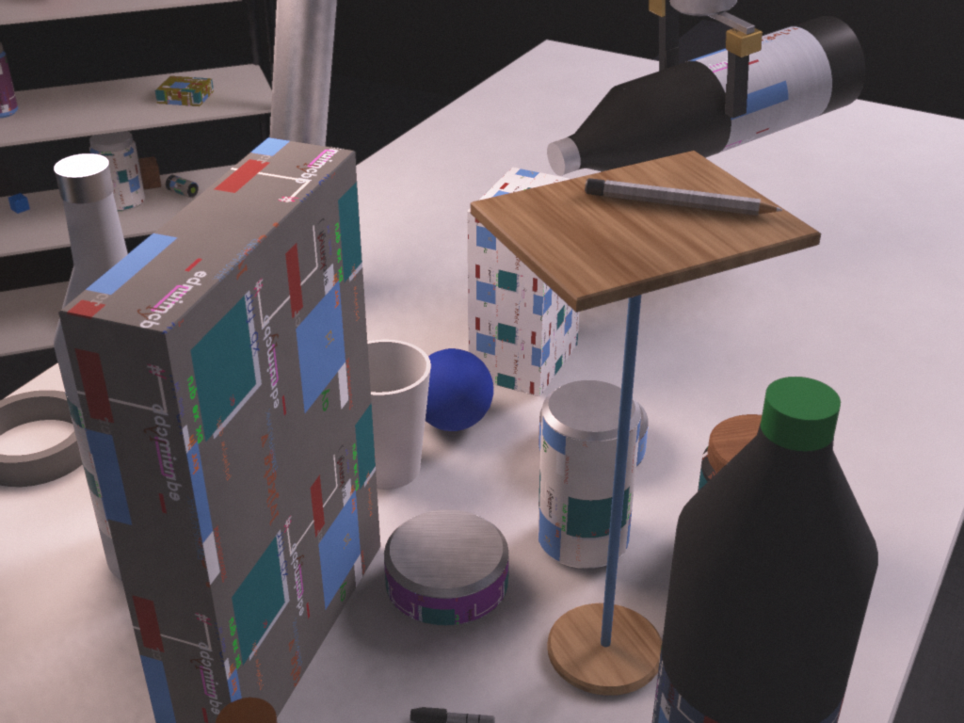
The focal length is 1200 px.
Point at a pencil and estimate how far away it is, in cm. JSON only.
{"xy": [679, 197], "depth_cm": 60.4}
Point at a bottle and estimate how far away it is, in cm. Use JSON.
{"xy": [768, 576], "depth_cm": 49.5}
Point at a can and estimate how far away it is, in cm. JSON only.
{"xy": [446, 568], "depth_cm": 79.5}
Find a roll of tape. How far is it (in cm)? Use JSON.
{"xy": [45, 459], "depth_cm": 91.0}
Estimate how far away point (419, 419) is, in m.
0.886
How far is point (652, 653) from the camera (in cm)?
76.9
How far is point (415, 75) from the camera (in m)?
3.442
